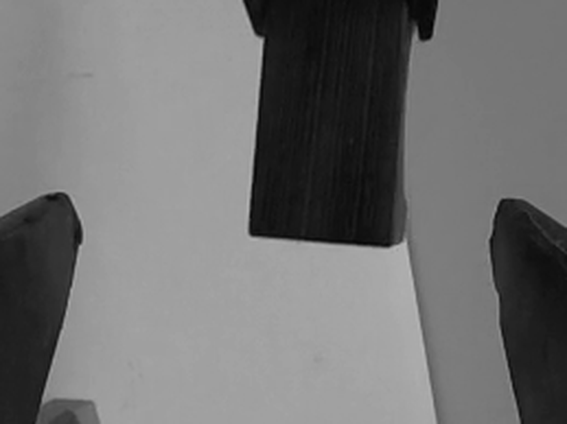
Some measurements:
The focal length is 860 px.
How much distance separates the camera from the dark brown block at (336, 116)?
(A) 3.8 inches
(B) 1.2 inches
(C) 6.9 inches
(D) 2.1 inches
C
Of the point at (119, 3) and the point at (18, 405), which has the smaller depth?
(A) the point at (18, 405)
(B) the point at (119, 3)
A
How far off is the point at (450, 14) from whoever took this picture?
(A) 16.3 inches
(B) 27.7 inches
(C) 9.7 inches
B
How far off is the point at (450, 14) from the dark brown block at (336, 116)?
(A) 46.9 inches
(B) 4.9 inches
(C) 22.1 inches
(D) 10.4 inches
C
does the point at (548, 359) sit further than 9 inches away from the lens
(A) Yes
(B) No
B
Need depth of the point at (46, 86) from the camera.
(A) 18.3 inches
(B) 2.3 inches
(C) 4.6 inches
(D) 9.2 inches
A
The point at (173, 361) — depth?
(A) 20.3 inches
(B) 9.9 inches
A
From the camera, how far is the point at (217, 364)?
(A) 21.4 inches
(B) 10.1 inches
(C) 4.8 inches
A
